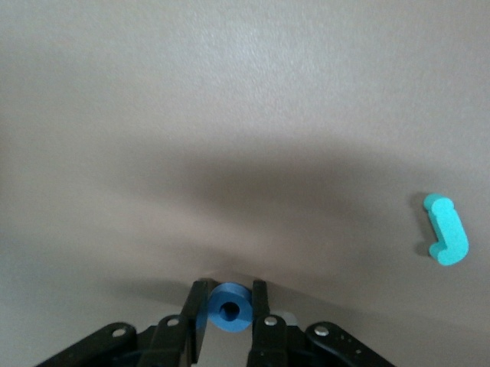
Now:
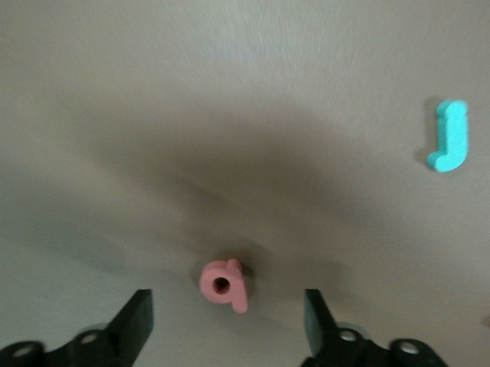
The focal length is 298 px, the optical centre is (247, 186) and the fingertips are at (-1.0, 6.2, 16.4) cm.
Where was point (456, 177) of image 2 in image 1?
[461, 271]
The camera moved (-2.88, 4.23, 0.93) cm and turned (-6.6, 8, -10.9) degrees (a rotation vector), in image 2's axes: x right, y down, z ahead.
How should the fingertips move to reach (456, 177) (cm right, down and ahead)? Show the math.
In image 1: (461, 271)
Lens distortion: small
Without the rotation = (461, 271) rotated by (6.6, -8, 10.9) degrees = (384, 261)
Disparity in y = 261 - 177 = 84 px
Pixels from centre = 261 - 186 = 75 px
Depth = (focal length * move down - pixels from centre * move ahead) / disparity = (298 * 4.23 - 75 * 0.93) / 84 = (1260.54 - 69.75) / 84 = 1190.79 / 84 = 14.2 cm
Right of the camera: about 10.1 cm
Down from the camera: about -0.5 cm
From the fingertips = (right, down, depth) - fingertips = (10.1, -0.5, 14.2) - (-1.0, 6.2, 16.4) = (11.1, -6.7, -2.2) cm
Between the fingers? no
